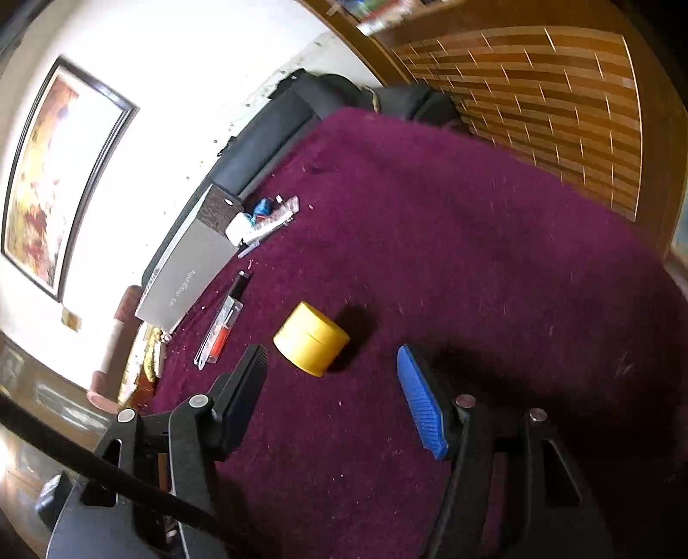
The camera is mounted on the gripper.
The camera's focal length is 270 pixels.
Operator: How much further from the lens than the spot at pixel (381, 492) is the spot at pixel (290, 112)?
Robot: 1.048 metres.
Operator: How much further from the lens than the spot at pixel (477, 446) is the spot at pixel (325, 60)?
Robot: 1.104 metres.
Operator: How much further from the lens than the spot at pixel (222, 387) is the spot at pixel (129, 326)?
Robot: 1.296 metres.
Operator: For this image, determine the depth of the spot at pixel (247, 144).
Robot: 1.219 metres.
